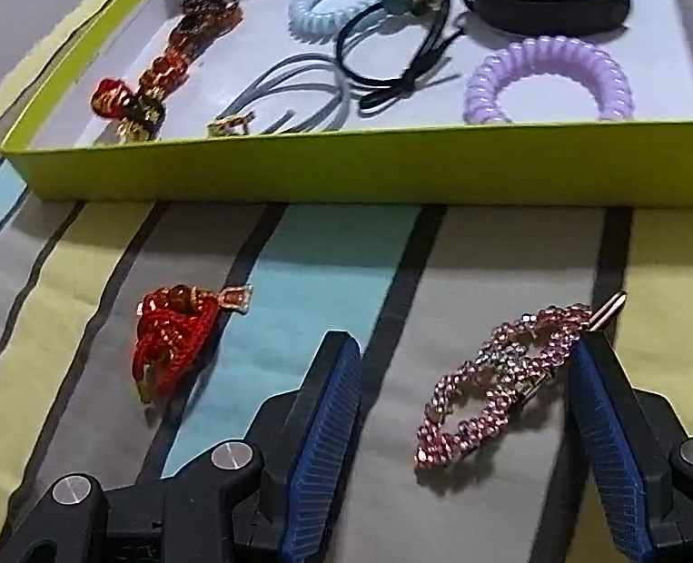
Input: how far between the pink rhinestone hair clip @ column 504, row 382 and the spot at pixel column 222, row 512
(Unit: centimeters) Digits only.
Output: 7.2
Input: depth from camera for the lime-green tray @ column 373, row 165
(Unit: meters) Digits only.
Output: 0.146
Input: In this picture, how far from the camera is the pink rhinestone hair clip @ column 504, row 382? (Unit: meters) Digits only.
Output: 0.121
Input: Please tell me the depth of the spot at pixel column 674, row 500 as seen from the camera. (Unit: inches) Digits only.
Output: 2.7
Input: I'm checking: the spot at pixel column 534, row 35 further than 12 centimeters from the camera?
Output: yep
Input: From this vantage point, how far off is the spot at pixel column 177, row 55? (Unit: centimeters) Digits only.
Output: 22.8
